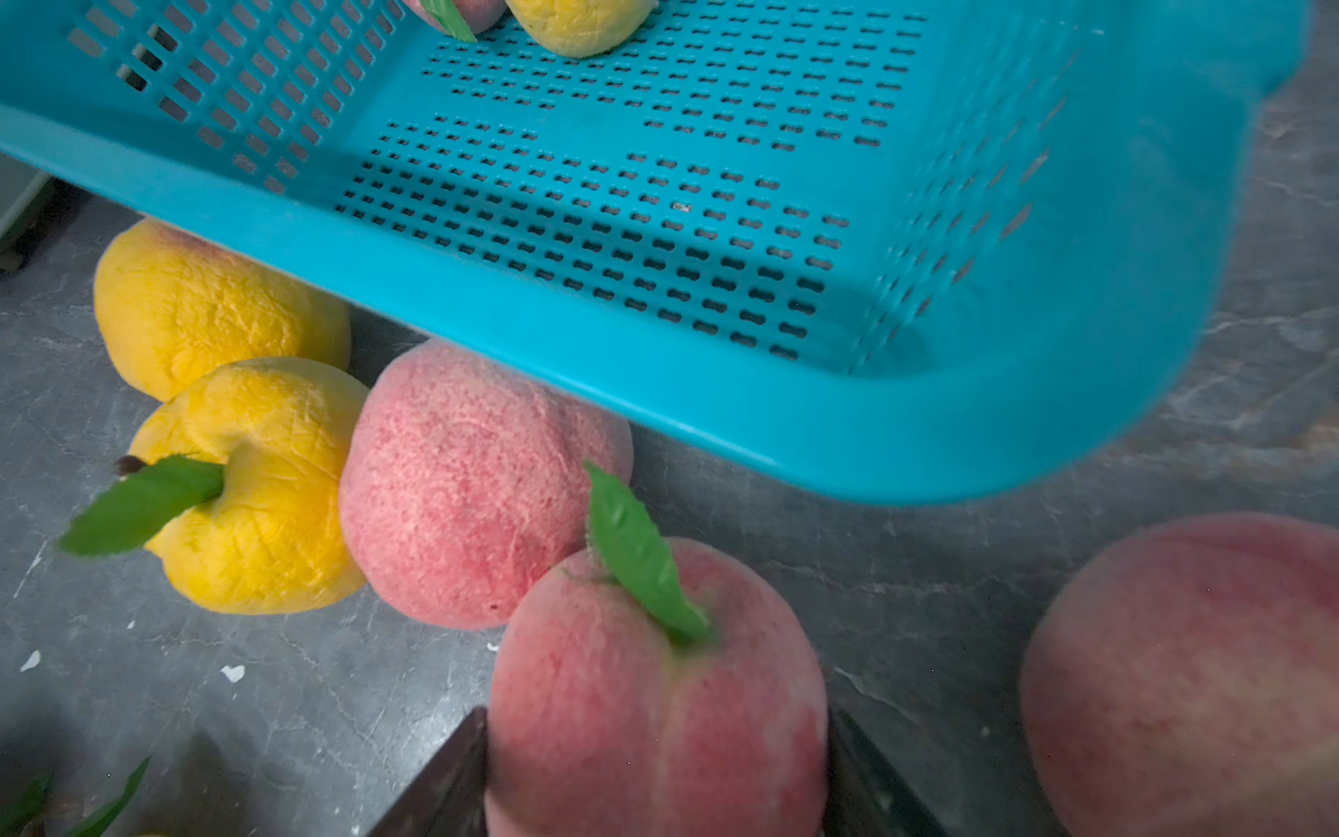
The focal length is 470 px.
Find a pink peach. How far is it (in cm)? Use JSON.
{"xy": [648, 736], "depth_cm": 7.5}
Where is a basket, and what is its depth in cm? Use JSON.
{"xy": [853, 236], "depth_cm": 17.3}
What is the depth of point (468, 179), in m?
0.23
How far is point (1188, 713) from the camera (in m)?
0.08
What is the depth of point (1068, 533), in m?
0.13
